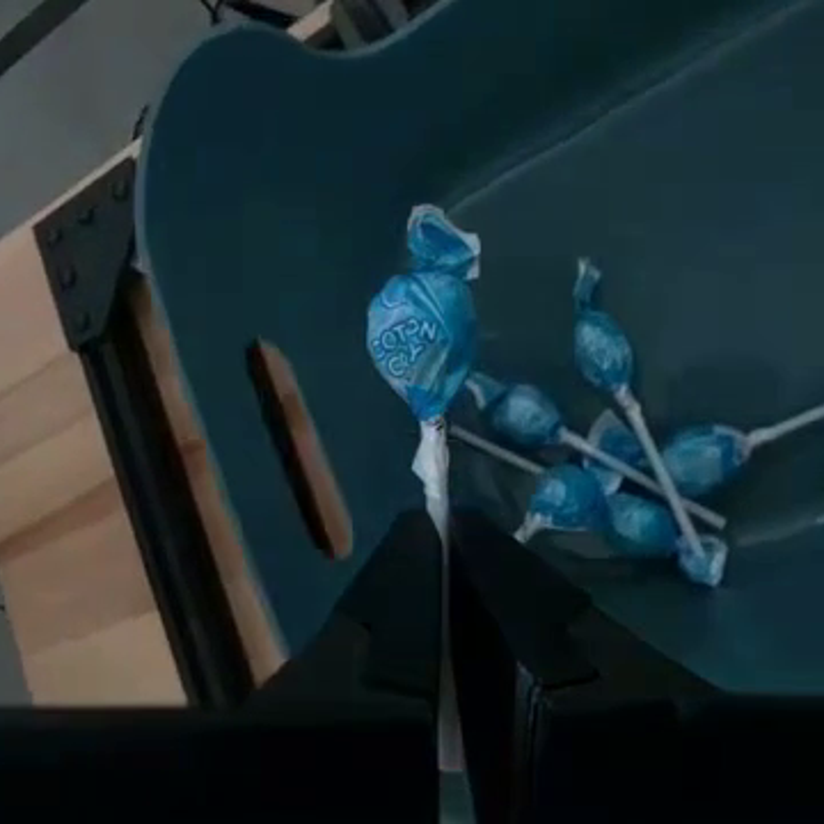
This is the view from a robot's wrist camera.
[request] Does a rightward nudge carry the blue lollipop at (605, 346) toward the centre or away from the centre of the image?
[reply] away from the centre
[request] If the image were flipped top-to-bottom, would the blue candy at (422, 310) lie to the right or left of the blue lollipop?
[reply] left
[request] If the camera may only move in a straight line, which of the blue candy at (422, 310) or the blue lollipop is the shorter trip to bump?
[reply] the blue candy
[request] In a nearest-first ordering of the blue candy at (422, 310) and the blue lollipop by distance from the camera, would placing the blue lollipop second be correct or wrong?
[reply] correct
